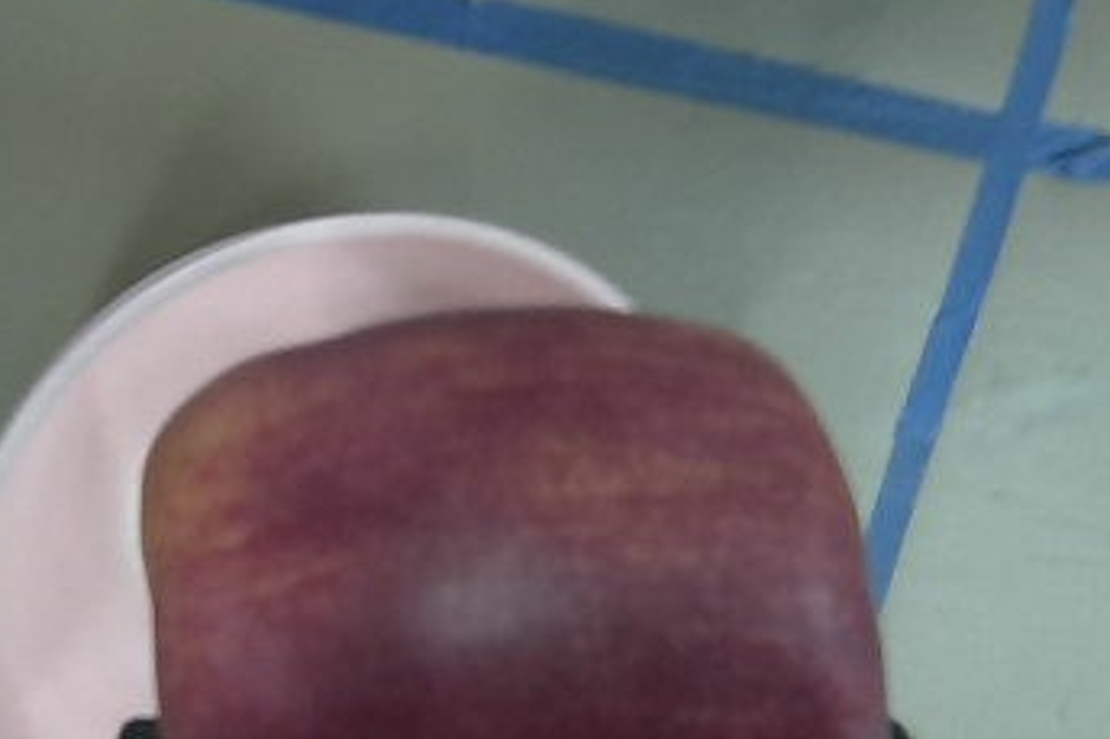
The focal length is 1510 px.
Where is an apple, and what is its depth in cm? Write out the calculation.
Pixel: (527, 724)
Endpoints: (161, 731), (877, 665)
Size in the image = sqrt((877 - 161)**2 + (731 - 665)**2) = 719 px
Real size ~ 6.1 cm
Depth = focal length * real size / size in the image = 1510 * 6.1 / 719 = 12.8 cm
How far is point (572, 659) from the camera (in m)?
0.12
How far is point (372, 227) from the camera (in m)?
0.23
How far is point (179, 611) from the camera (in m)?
0.13
